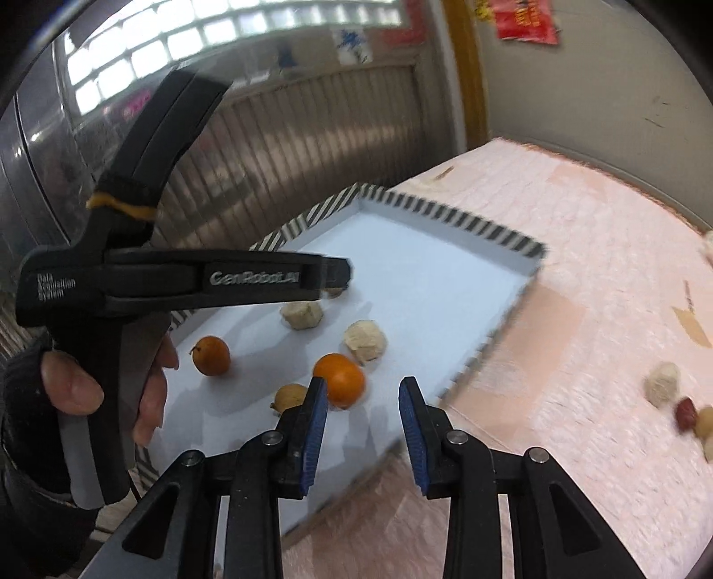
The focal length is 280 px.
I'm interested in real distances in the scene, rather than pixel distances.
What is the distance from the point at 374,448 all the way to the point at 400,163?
0.570m

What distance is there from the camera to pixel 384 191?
272 mm

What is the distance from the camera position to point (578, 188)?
11.14 inches

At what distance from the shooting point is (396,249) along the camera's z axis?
0.256 meters

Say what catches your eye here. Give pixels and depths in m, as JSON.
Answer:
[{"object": "orange-brown stemmed fruit", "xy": [213, 355], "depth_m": 0.187}, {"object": "pink bedspread", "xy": [579, 267], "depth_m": 0.192}]

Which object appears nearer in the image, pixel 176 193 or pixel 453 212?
pixel 453 212

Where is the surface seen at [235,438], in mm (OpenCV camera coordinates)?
(-85, 85, 164)

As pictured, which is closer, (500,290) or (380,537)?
(380,537)

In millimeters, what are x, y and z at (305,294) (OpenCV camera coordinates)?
(-20, -8, 105)

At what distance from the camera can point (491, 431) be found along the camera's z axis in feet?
0.438

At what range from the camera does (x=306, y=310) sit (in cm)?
20.4

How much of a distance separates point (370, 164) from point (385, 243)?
31.5 cm

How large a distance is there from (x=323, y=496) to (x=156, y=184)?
0.166 m

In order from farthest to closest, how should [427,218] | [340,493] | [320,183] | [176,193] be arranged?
1. [320,183]
2. [176,193]
3. [427,218]
4. [340,493]

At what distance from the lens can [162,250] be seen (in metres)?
0.062

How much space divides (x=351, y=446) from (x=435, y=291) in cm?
13.1

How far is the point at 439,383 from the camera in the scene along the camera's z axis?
0.161m

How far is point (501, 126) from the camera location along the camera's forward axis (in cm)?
54.2
